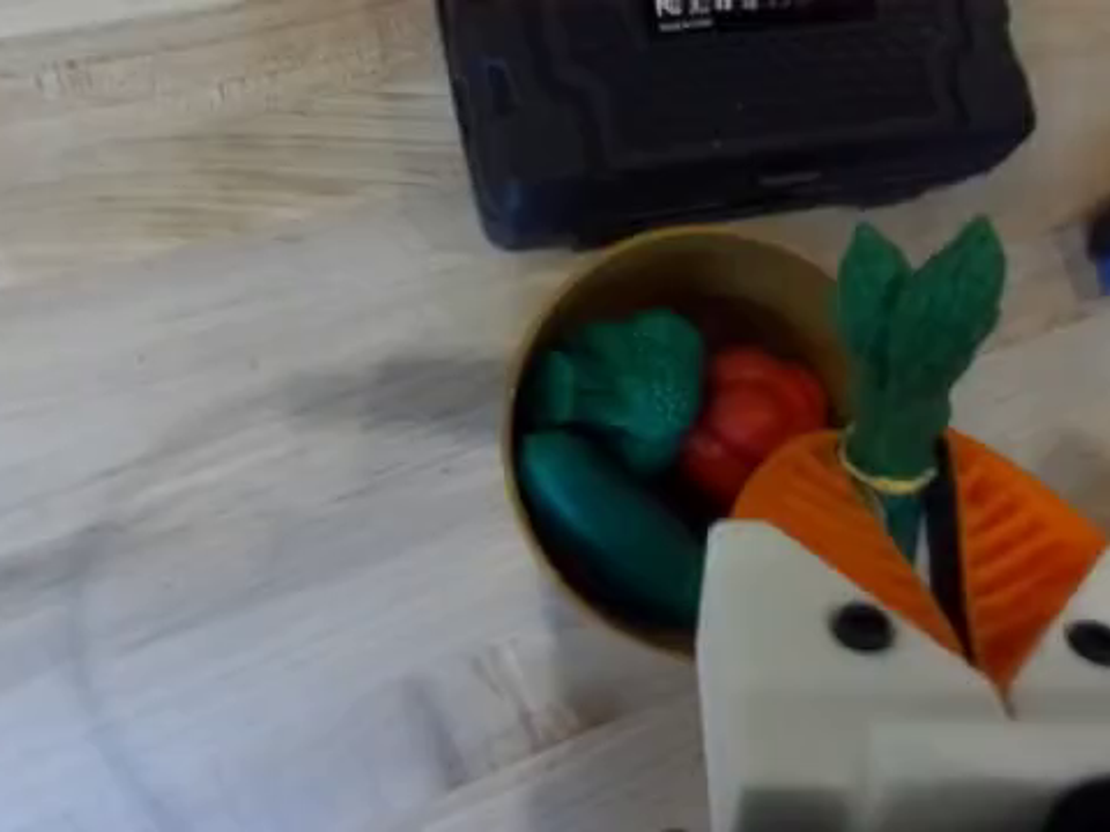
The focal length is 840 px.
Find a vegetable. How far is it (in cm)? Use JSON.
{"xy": [768, 400], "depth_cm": 29.8}
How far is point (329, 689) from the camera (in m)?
0.32
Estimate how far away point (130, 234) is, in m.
0.32
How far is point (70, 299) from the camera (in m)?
0.31
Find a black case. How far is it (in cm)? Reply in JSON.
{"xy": [639, 128], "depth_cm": 30.3}
